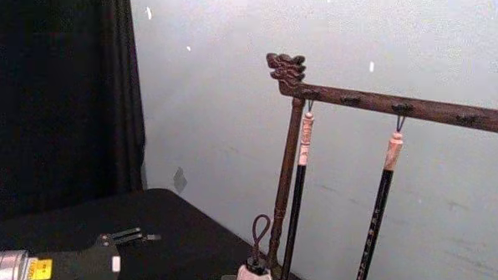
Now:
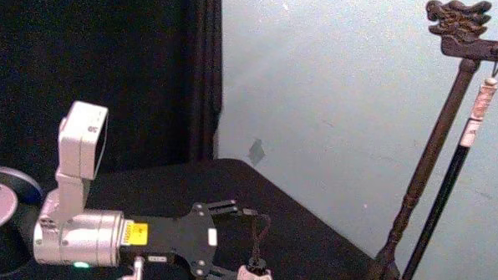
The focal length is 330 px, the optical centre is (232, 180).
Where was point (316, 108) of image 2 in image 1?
[223, 136]
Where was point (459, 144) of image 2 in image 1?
[298, 163]
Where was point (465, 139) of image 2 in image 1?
[301, 159]
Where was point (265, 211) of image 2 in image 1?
[187, 235]
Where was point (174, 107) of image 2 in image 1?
[97, 143]
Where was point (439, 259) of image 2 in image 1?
[331, 259]
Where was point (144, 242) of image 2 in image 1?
[48, 277]
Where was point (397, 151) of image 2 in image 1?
hidden
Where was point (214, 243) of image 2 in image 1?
[117, 269]
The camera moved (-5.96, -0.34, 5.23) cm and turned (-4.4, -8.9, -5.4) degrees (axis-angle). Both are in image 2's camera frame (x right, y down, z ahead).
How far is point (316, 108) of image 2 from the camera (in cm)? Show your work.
Same point in image 1: (223, 136)
Lens distortion: small
Without the rotation = (223, 136) rotated by (4.4, 8.9, 5.4) degrees = (280, 111)
Disparity in x = 280 − 316 = -36 px
Pixels from centre = 280 − 232 = 48 px
Depth = (focal length × move right − pixels from centre × move ahead) ÷ disparity = (330 × (-5.96) − 48 × 5.23) ÷ (-36) = (-1966.8 − 251.04) ÷ (-36) = -2217.84 ÷ (-36) = 61.6 cm
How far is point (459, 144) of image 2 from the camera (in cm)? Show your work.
Same point in image 1: (298, 163)
Lens distortion: small
Without the rotation = (298, 163) rotated by (4.4, 8.9, 5.4) degrees = (357, 145)
Disparity in x = 357 − 459 = -102 px
Pixels from centre = 357 − 232 = 125 px
Depth = (focal length × move right − pixels from centre × move ahead) ÷ disparity = (330 × (-5.96) − 125 × 5.23) ÷ (-102) = (-1966.8 − 653.75) ÷ (-102) = -2620.55 ÷ (-102) = 25.7 cm
